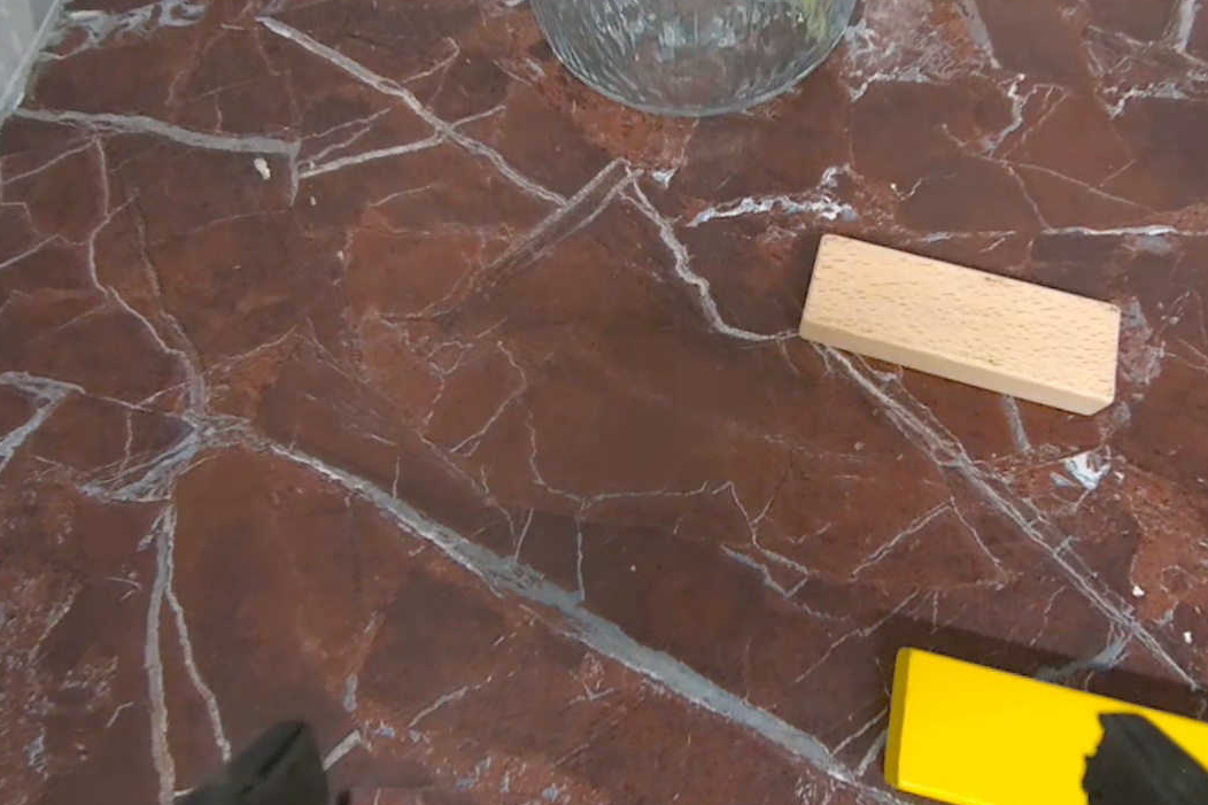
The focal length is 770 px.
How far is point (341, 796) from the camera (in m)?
0.197
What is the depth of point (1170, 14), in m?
0.285
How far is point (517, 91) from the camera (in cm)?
27.7
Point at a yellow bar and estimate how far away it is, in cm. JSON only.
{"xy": [989, 737], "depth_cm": 18.6}
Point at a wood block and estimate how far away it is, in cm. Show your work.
Pixel: (989, 331)
Endpoints: (810, 287), (1115, 363)
Size in pixels = sqrt((1115 - 810)**2 + (363 - 287)**2) = 314 px
Physical size ~ 9.0 cm
Distance = focal length * physical size / size in pixels = 770 * 9.0 / 314 = 22.1 cm
